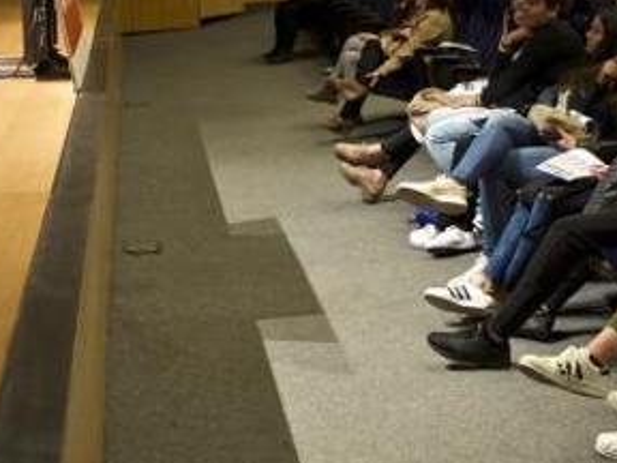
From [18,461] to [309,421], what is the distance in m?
2.29

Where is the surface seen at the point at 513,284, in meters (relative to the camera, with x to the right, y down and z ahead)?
(0.57, 0.15, 5.18)

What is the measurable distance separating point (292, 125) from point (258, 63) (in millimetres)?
2868

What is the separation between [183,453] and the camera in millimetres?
4154

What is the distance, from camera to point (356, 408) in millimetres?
4522

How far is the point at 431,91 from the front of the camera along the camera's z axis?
24.2 ft

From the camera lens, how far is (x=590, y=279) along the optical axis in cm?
521

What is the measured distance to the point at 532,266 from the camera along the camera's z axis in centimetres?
479

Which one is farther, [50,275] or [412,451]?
[412,451]

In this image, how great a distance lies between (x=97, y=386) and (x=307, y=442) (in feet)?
2.10

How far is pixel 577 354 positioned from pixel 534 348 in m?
0.74

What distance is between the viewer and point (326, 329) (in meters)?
5.31

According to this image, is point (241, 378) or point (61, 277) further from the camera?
point (241, 378)

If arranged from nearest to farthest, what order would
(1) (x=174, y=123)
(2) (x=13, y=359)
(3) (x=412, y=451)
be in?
1. (2) (x=13, y=359)
2. (3) (x=412, y=451)
3. (1) (x=174, y=123)

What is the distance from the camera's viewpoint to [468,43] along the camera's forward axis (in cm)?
896

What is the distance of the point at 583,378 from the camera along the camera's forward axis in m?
4.29

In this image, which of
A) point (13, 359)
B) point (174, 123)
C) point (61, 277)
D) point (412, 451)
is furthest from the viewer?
point (174, 123)

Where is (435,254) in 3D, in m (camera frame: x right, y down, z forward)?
(0.44, 0.08, 6.28)

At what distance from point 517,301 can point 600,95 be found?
157 cm

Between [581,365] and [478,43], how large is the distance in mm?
4660

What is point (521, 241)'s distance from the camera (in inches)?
203

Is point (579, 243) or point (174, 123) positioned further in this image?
point (174, 123)

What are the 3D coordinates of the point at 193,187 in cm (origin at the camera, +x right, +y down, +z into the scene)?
(-49, -19, 776)
